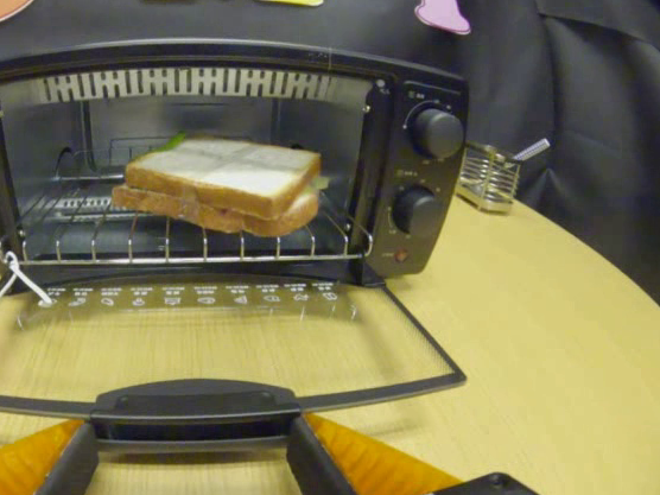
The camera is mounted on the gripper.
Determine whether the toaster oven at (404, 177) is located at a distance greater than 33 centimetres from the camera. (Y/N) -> N.
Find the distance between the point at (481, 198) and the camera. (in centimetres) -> About 53.7 centimetres.
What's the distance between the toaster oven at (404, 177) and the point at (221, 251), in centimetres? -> About 13.2 centimetres.
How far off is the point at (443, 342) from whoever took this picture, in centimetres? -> About 26.1 centimetres.
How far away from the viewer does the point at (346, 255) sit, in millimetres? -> About 268 millimetres.
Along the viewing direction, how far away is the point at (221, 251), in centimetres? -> About 23.1 centimetres.
